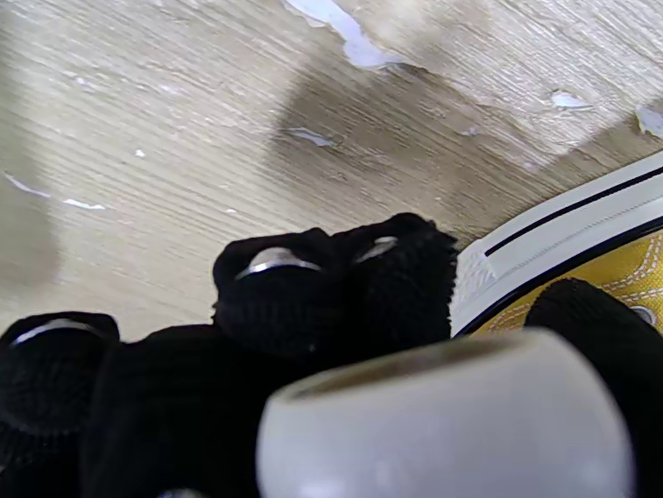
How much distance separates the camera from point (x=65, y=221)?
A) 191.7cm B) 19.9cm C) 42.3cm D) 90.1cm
B) 19.9cm
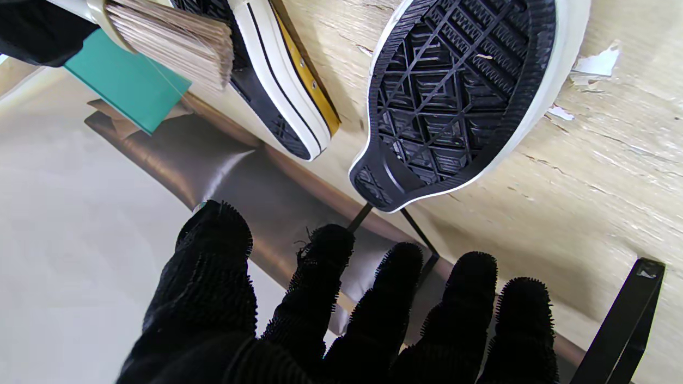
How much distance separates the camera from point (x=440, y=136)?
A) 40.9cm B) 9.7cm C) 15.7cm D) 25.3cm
C) 15.7cm
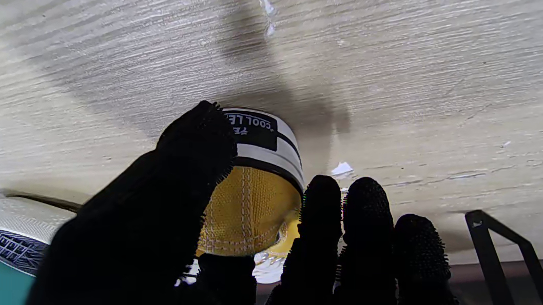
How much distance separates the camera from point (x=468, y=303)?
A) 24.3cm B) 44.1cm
B) 44.1cm
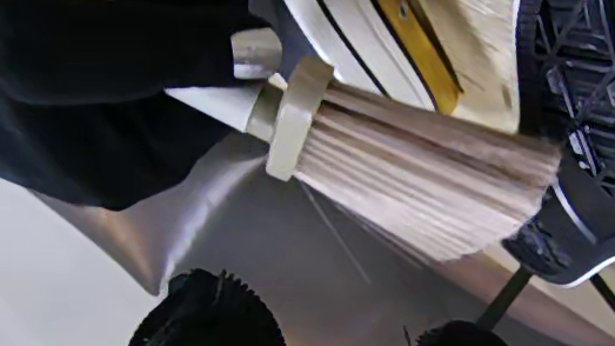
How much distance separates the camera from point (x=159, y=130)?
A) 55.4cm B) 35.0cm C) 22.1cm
C) 22.1cm
